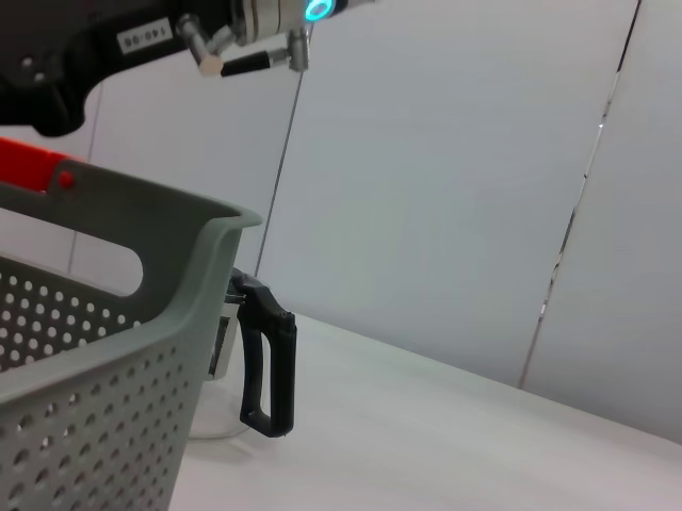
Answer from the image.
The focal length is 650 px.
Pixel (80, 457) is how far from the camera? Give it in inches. 8.2
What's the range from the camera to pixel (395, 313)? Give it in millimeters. 858
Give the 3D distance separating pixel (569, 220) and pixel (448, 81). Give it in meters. 0.227
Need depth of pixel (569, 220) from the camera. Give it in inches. 31.0
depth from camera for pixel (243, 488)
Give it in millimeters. 428
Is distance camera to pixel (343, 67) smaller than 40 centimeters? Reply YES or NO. NO
